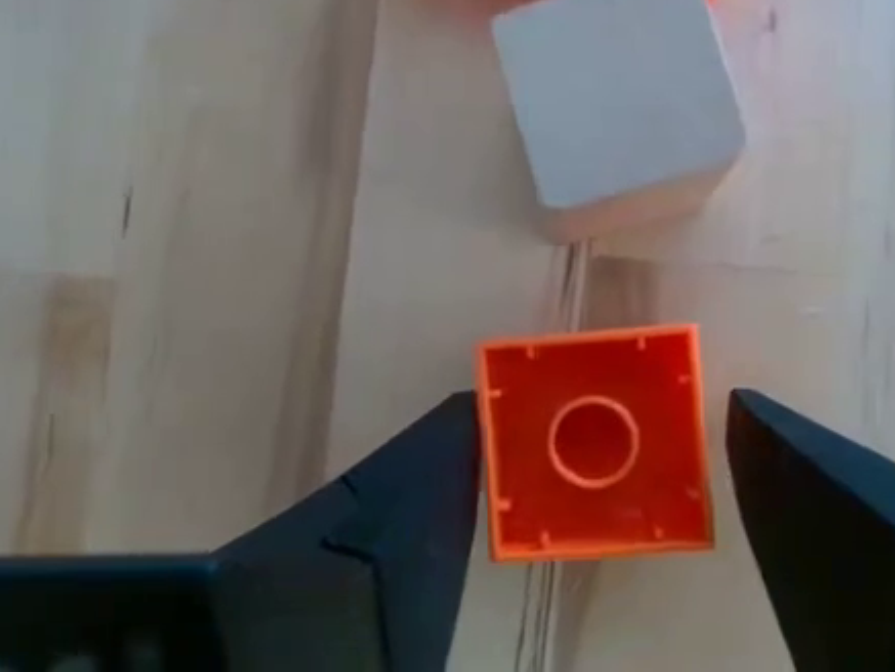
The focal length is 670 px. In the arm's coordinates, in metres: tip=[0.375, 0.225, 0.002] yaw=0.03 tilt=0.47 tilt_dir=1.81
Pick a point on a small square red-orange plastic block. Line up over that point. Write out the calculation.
Small square red-orange plastic block: at (588, 396)
Going straight down, the gripper lands at: (611, 418)
Error right in the picture ≈ -0.003 m
Error up in the picture ≈ 0.004 m
Picture right, in the arm's axes = (cos(yaw), sin(yaw)) = (cos(0.03), sin(0.03)) = (1.000, 0.030)
Picture up, in the arm's axes = (-sin(yaw), cos(yaw)) = (-0.030, 1.000)
Move = error right × picture right + error up × picture up = -0.003 × (1.000, 0.030) + 0.004 × (-0.030, 1.000) = (-0.003, 0.004) m
Goal = tip + move = (0.375, 0.225) + (-0.003, 0.004) = (0.372, 0.229) m
Distance to move = √((-0.003)² + 0.004²) = 0.005 m
Lined up before moving (within 0.02 m)? 0.005 < 0.02, so yes
